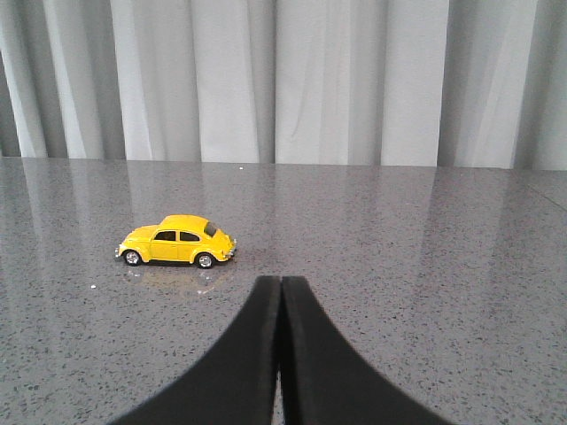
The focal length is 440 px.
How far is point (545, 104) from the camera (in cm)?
71.5
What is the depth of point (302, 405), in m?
0.062
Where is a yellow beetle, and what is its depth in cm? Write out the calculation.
Pixel: (183, 238)
Endpoints: (125, 238), (236, 242)
Size in pixels = sqrt((236 - 125)^2 + (242 - 238)^2) = 111 px
True size ≈ 10.4 cm
Depth = focal length * true size / size in pixels = 440 * 10.4 / 111 = 41.2 cm
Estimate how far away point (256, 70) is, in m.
0.712
